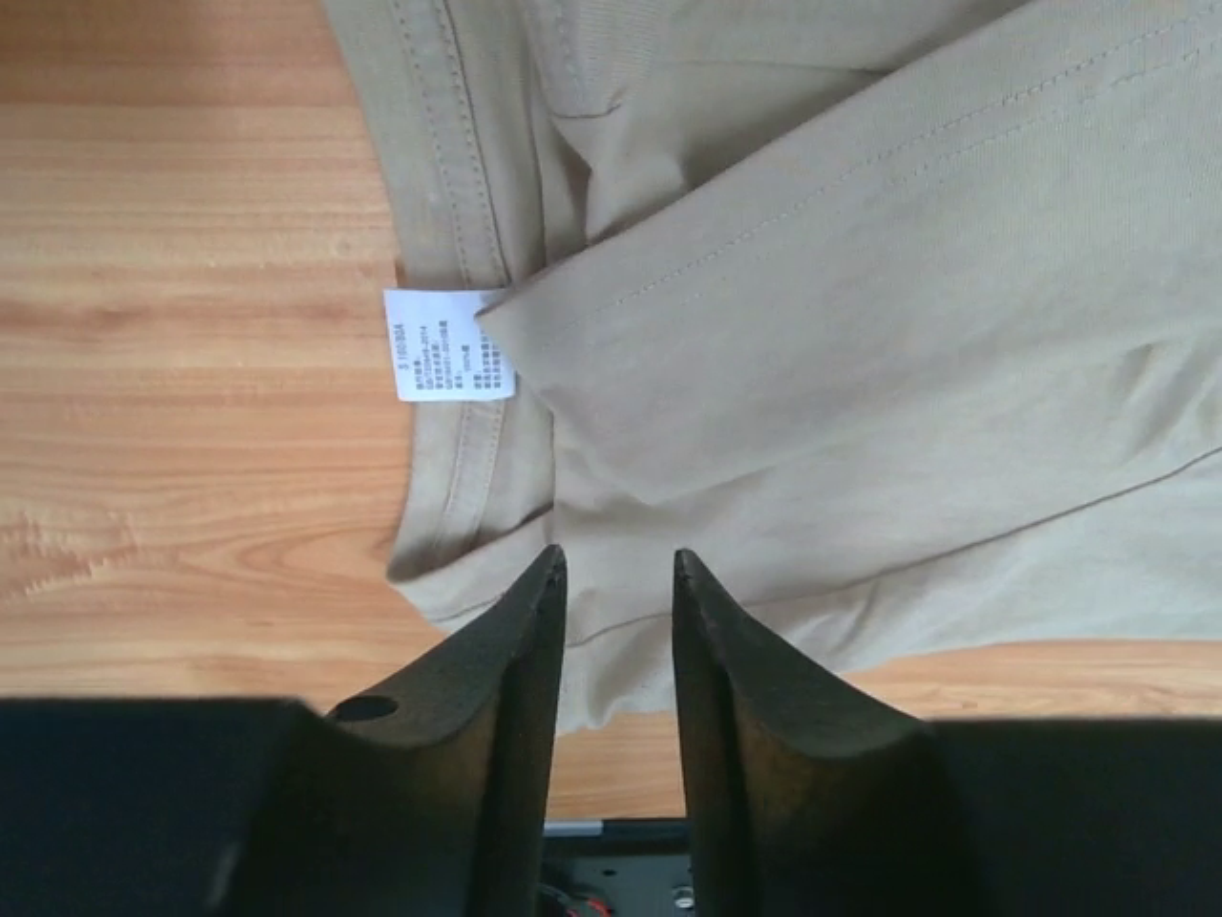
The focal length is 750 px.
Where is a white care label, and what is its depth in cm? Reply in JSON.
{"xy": [443, 354], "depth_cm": 18.8}
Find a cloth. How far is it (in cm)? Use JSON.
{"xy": [860, 325], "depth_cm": 18.6}
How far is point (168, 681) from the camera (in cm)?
27.2
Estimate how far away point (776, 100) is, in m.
0.16
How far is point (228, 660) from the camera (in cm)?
26.6
